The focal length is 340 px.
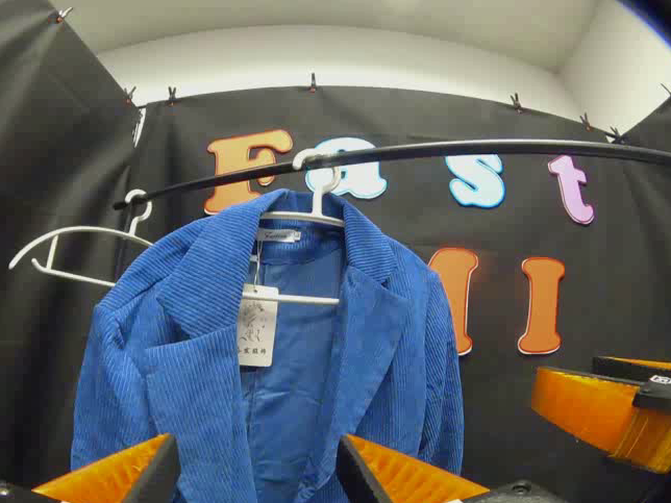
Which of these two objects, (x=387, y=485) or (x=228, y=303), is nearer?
(x=387, y=485)

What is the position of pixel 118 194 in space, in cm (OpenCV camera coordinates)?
(-71.5, -23.9, 93.4)

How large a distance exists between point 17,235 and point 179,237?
572 millimetres

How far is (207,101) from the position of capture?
1055 mm

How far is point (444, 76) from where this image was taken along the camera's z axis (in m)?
1.70

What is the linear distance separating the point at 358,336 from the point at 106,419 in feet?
0.82

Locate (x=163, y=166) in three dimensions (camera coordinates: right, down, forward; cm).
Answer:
(-56.5, -34.4, 98.5)

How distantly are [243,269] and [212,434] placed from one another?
160 millimetres

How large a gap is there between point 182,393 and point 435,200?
0.83 m

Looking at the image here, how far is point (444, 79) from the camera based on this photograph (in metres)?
1.69

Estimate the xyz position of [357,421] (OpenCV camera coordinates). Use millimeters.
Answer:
(31, 189, 293)

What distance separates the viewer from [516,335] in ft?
2.62

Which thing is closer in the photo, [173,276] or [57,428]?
[173,276]

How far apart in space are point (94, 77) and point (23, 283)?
29.70 inches

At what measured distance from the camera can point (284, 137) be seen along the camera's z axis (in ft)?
3.22

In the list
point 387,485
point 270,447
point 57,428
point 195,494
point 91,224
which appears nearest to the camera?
point 387,485

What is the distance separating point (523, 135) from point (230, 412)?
122.9 centimetres

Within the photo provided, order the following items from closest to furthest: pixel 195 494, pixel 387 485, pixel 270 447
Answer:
pixel 387 485
pixel 195 494
pixel 270 447

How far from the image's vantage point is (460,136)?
37.83 inches

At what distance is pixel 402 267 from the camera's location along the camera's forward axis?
369mm

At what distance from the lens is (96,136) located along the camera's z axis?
782 millimetres

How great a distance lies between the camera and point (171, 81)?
5.180ft
